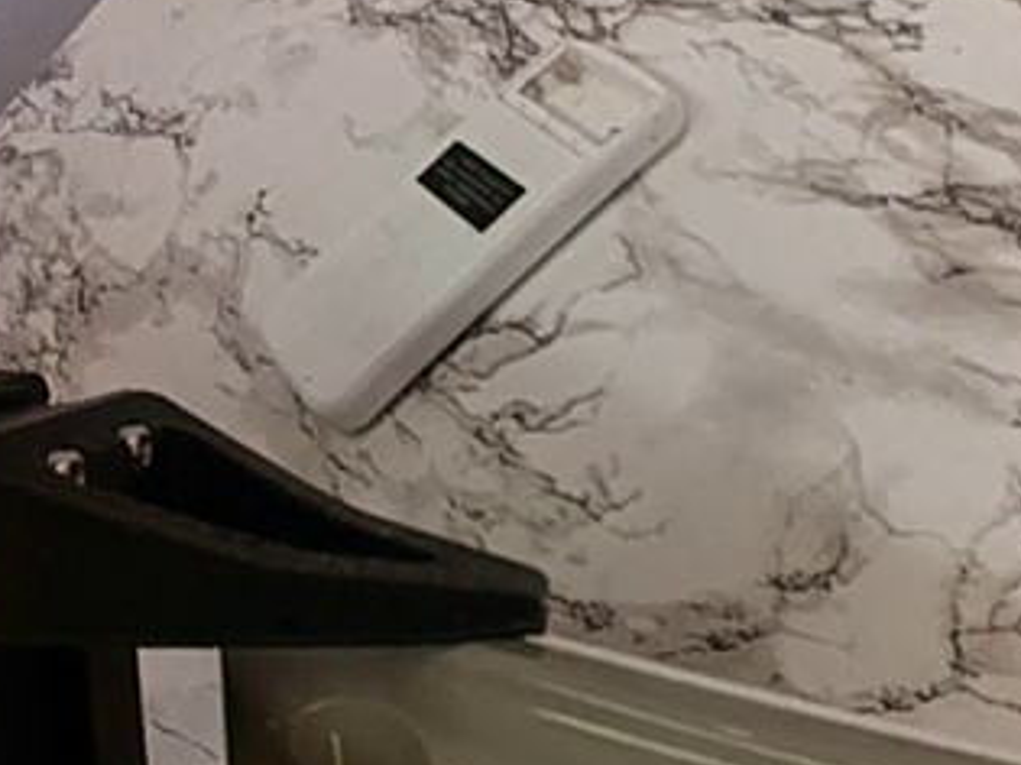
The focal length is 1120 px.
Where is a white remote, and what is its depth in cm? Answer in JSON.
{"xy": [575, 124], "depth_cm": 30.4}
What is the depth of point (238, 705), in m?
0.14
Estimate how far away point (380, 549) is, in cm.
14.4
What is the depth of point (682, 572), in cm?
25.0
